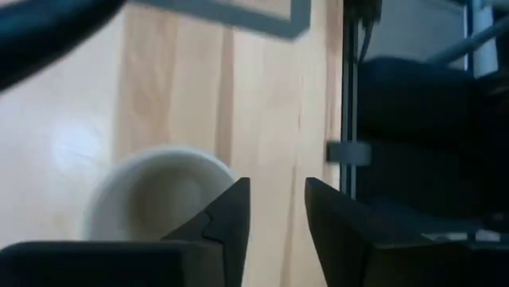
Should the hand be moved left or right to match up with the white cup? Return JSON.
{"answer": "left"}
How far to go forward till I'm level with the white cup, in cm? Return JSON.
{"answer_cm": 11.6}
